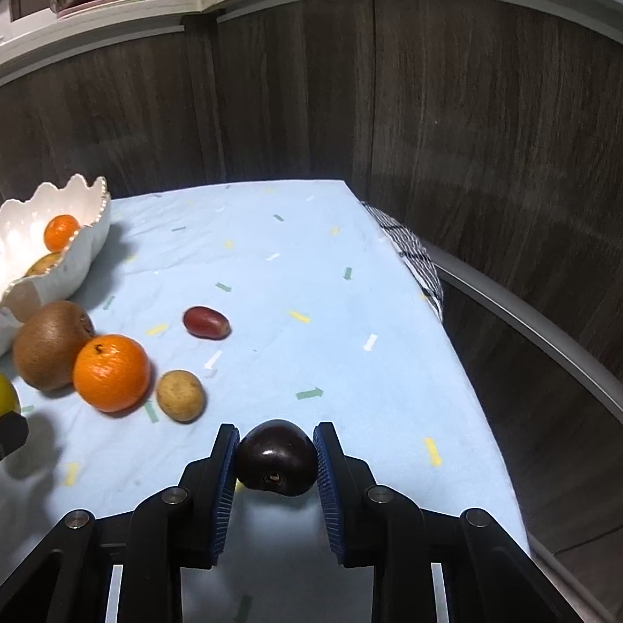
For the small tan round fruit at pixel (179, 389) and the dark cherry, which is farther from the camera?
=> That would be the small tan round fruit.
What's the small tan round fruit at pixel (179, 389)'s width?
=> 2.6 centimetres wide.
